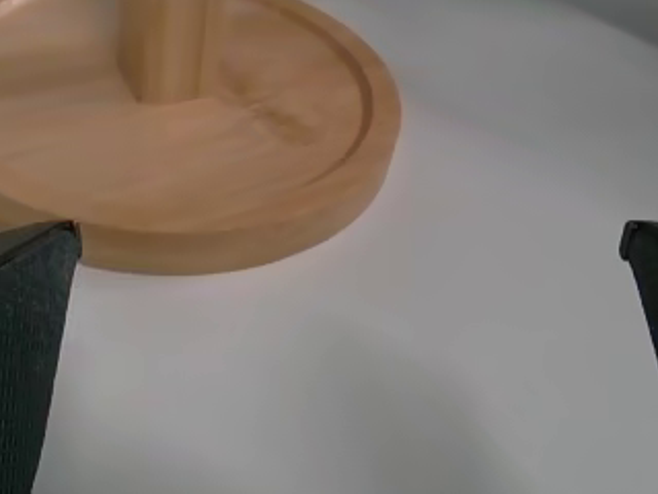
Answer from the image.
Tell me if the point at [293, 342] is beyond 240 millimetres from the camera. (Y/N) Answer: N
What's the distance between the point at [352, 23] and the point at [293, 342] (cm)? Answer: 15.4 centimetres
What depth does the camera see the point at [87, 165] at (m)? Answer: 0.196 metres
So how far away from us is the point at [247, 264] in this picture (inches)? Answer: 7.7 inches
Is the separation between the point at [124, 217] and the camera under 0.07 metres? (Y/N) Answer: N
